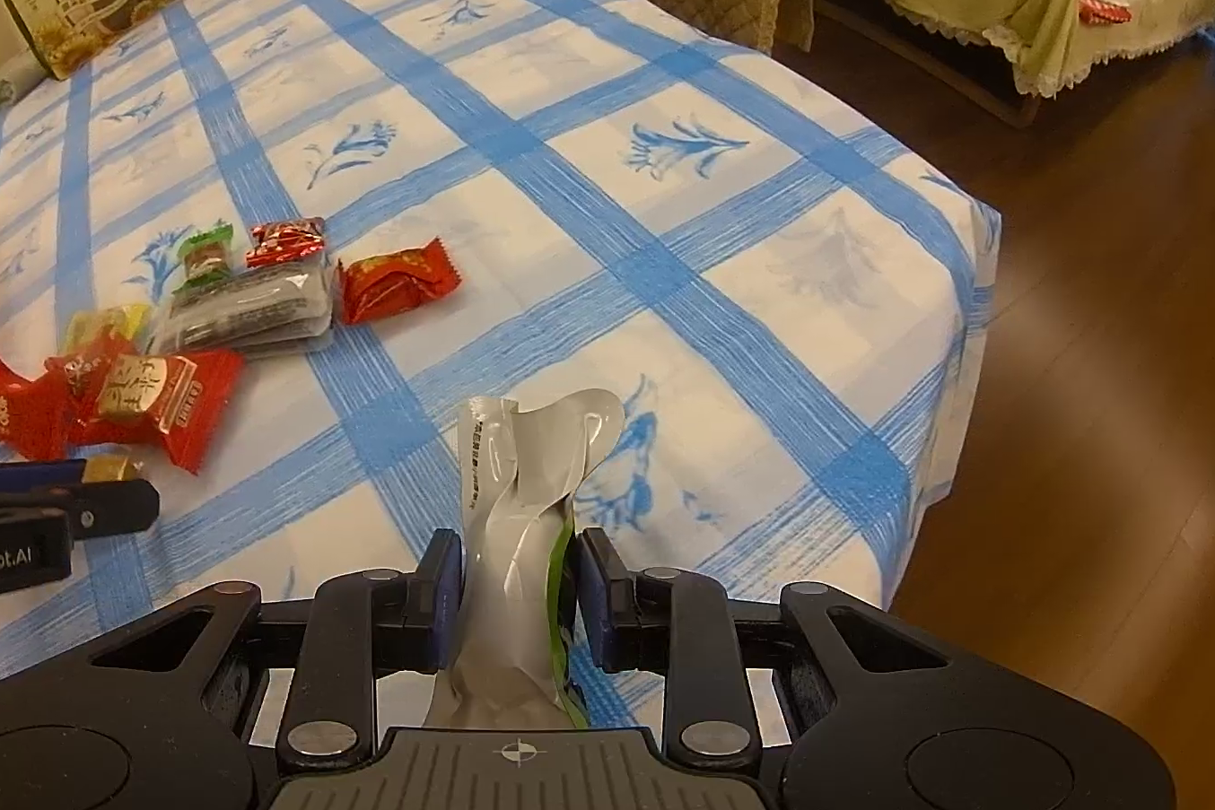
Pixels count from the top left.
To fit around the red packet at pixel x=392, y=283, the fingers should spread 0.023 meters.
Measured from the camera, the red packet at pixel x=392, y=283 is 0.253 meters away.
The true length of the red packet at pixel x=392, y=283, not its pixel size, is 0.046 meters.
